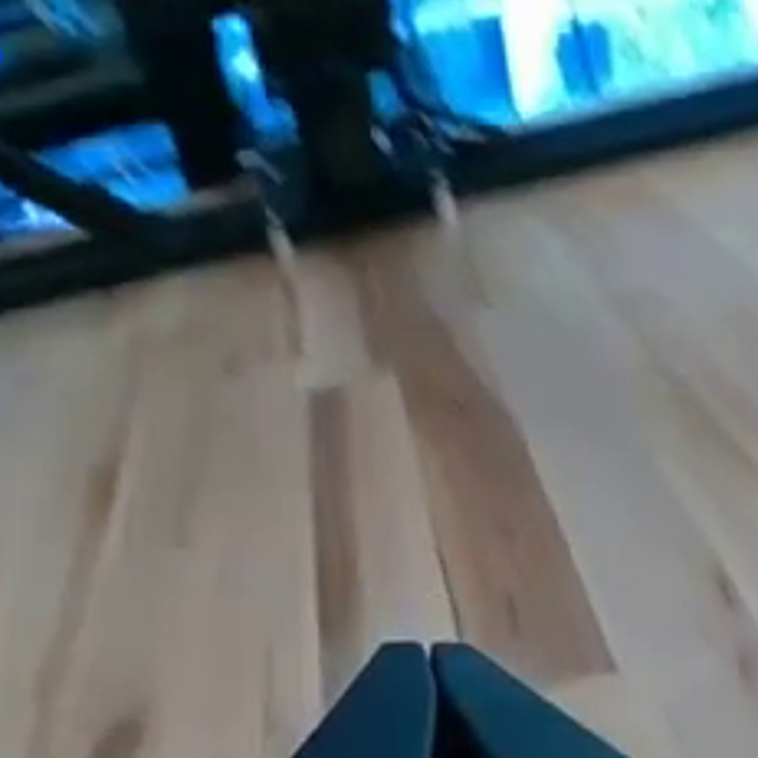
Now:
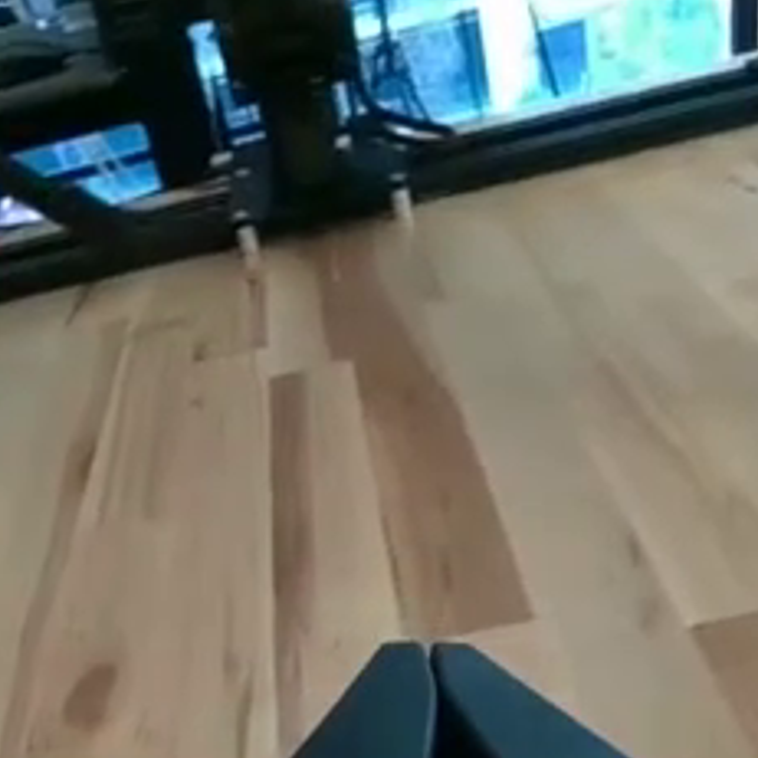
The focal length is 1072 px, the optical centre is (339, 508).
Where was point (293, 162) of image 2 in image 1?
[331, 159]
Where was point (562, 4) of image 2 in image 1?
[586, 4]
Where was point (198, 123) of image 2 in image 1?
[223, 121]
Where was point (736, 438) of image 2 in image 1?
out of view
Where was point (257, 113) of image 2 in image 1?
[288, 108]
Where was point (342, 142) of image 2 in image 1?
[380, 138]
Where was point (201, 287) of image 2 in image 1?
[232, 293]
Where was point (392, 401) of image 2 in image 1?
[442, 419]
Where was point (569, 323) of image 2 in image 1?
[633, 332]
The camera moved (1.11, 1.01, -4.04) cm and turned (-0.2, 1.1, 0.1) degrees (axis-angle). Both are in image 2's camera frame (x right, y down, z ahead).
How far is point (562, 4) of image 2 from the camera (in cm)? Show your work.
In image 1: (586, 4)
Lens distortion: small
Corrected for the turn = (586, 4) rotated by (0.2, -1.1, -0.1) degrees = (564, 1)
Shift in y = 1 − 4 = -3 px, too small to triangulate
Depth ≈ 348.0 cm
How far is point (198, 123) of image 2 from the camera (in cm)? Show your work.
In image 1: (223, 121)
Lens distortion: small
Corrected for the turn = (223, 121) rotated by (0.2, -1.1, -0.1) degrees = (201, 116)
Shift in y = 116 − 123 = -7 px, too small to triangulate
Depth ≈ 115.8 cm
